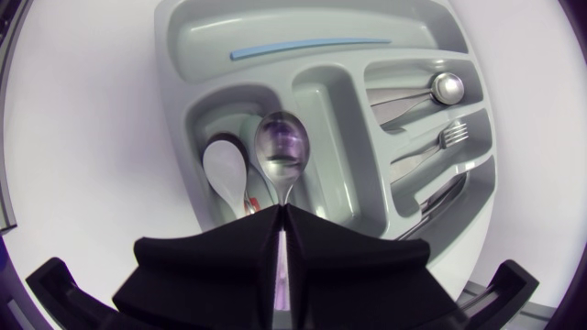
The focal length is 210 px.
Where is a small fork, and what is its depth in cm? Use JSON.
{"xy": [449, 137], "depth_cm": 20.9}
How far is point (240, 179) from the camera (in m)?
0.130
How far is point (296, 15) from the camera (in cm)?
16.0
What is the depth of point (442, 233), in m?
0.167
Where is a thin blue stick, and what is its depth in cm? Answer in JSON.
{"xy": [307, 43], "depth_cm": 16.1}
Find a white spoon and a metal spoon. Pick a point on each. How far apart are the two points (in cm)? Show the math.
White spoon: pixel (227, 170), depth ≈ 12.7 cm
Metal spoon: pixel (282, 148), depth ≈ 10.0 cm
Difference across the image ≈ 3.7 cm
Depth difference = 12.7 − 10.0 = 2.7 cm
Distance = √(difference across the image² + depth difference²) = √(3.7² + 2.7²) = 4.6 cm
